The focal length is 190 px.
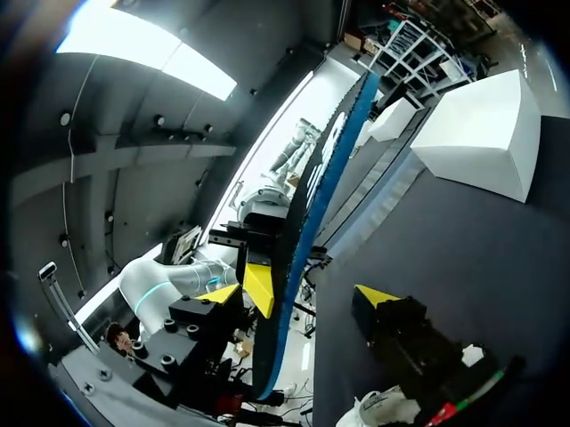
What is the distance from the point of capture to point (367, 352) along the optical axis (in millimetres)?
337

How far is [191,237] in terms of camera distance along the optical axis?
4.328 metres

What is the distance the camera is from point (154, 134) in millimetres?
1893

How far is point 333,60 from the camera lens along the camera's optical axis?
3.422 meters

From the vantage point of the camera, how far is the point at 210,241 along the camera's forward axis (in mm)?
186

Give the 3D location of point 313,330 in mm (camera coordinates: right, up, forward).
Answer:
(175, -1252, 1827)

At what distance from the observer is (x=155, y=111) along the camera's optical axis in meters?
1.705

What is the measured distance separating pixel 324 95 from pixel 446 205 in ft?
15.009

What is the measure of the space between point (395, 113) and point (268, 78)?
13.727 feet

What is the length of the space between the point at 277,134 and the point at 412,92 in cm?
375.5

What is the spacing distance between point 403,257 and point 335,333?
0.306 m

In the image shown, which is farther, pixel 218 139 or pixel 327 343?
pixel 218 139

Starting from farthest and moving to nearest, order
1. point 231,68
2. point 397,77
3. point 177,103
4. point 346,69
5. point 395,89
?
point 346,69
point 397,77
point 231,68
point 395,89
point 177,103

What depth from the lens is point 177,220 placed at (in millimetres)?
4561

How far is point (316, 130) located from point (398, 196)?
951mm

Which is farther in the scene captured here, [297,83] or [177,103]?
[297,83]

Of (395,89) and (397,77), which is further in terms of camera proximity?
(397,77)

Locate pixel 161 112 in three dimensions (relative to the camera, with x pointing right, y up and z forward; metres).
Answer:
(-1.978, 1.543, 1.831)

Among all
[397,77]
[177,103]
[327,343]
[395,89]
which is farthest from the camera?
[397,77]

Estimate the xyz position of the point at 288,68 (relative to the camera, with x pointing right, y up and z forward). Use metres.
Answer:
(-0.259, 3.823, 3.591)

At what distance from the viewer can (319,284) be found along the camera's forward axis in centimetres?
83.7

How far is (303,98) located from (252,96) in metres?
1.263

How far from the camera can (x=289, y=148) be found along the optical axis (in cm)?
138.9
